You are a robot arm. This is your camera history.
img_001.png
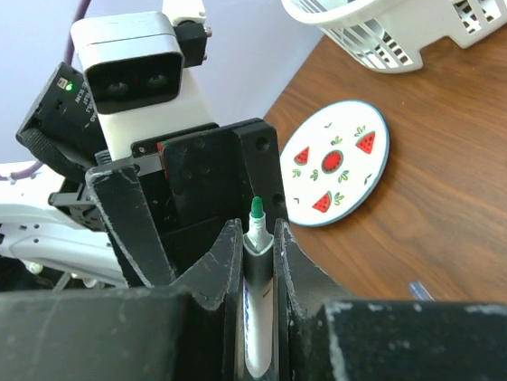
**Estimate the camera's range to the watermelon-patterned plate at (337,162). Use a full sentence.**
From where the picture was taken, the watermelon-patterned plate at (337,162) is about 20.5 inches away.

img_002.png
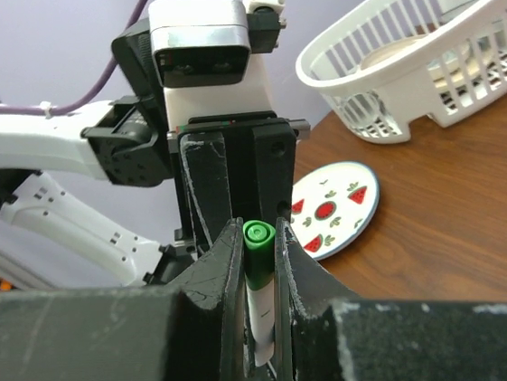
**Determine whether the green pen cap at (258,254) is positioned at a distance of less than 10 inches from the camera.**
yes

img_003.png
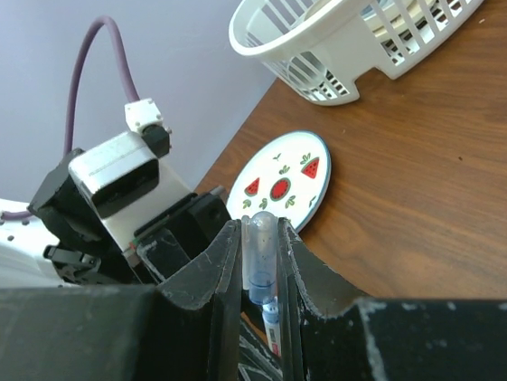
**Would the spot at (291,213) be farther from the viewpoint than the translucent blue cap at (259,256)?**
yes

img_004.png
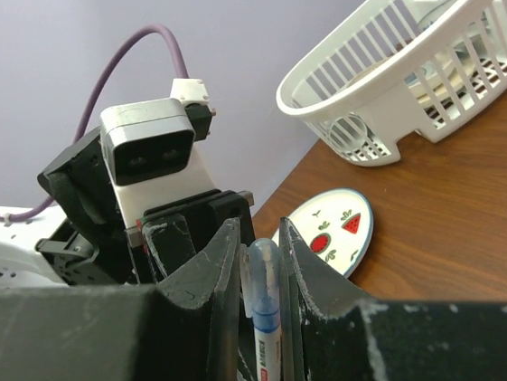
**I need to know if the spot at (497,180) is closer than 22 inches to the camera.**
yes

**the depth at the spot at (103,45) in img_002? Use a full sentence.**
The spot at (103,45) in img_002 is at a depth of 25.8 inches.

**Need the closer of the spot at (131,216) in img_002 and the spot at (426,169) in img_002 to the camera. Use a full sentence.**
Of the spot at (131,216) in img_002 and the spot at (426,169) in img_002, the shallower in depth is the spot at (426,169) in img_002.

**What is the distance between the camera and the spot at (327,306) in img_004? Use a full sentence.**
The depth at the spot at (327,306) in img_004 is 1.6 inches.

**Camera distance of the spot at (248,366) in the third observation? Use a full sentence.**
Seen from the camera, the spot at (248,366) in the third observation lies at a depth of 8.6 inches.

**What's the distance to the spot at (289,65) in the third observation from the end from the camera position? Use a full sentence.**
The spot at (289,65) in the third observation from the end is at a depth of 31.4 inches.

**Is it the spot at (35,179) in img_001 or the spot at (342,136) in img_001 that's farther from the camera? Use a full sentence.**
Of the spot at (35,179) in img_001 and the spot at (342,136) in img_001, the camera is farther from the spot at (342,136) in img_001.

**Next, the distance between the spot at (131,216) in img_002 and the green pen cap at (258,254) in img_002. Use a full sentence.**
The distance separating the spot at (131,216) in img_002 and the green pen cap at (258,254) in img_002 is roughly 27.8 inches.

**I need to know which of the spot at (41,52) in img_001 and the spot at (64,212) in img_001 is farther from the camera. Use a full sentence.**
Of the spot at (41,52) in img_001 and the spot at (64,212) in img_001, the more distant from the viewpoint is the spot at (41,52) in img_001.

